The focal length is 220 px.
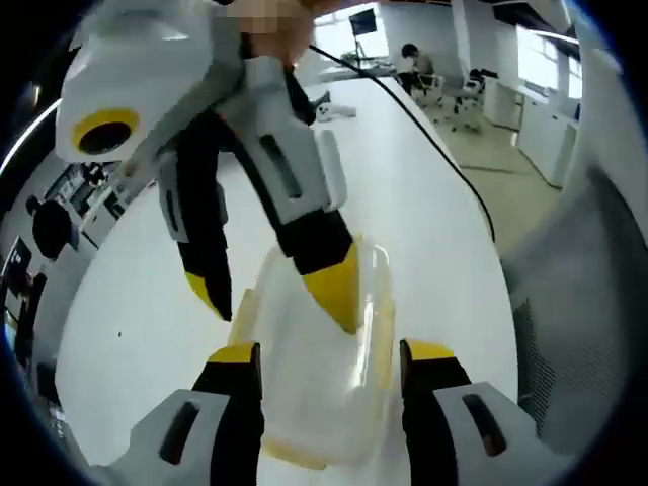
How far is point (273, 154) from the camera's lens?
0.230 feet

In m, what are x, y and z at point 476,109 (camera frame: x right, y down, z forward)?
(2.641, -2.411, 2.618)

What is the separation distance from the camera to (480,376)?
0.139m

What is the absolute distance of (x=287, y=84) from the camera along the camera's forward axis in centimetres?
6.0

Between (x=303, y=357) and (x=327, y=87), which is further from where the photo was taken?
(x=327, y=87)

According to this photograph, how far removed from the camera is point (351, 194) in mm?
336

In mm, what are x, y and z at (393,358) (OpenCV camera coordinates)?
(60, 108, 175)

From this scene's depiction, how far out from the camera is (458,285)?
207 millimetres

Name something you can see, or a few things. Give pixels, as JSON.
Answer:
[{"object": "yellow latch", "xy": [384, 339]}, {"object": "white table", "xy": [142, 294]}, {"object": "clear plastic food container", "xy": [314, 375]}]

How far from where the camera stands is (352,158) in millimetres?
412

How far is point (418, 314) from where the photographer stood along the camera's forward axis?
0.198 m

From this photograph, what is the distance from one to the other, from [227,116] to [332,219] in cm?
5.8

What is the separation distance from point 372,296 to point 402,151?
32.9cm

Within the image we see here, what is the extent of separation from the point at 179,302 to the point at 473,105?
4677 mm

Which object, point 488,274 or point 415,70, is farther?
point 415,70

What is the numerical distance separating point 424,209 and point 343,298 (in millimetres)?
246

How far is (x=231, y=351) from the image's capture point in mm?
85
